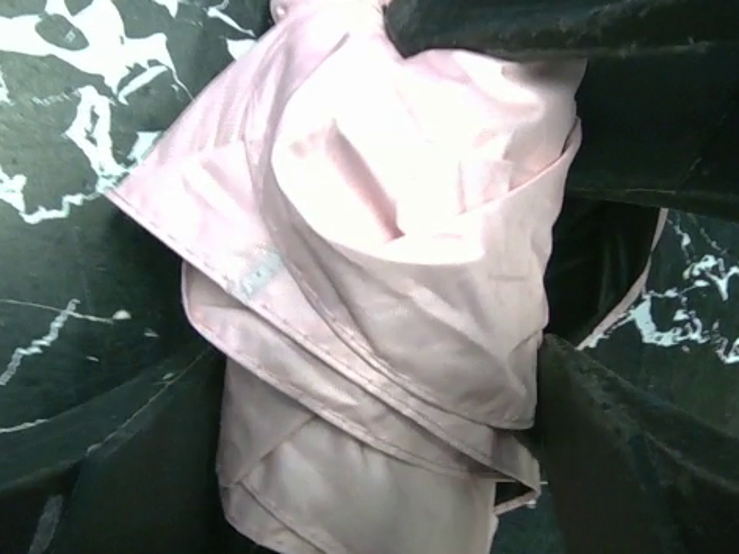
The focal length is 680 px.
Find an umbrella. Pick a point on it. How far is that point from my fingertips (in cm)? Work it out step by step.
Where the fingertips would meet: pixel (382, 347), depth ≈ 14.9 cm
Umbrella: pixel (384, 197), depth ≈ 10.2 cm
Ahead = object depth - fingertip depth = 10.2 - 14.9 = -4.7 cm
Right of the fingertips ≈ 0.1 cm
Down from the fingertips ≈ -2.8 cm
Straight-line distance = √(ahead² + right² + down²) = √((-4.7)² + 0.1² + (-2.8)²) = 5.5 cm
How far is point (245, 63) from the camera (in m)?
0.119
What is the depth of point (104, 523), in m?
0.085
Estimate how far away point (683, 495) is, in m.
0.078
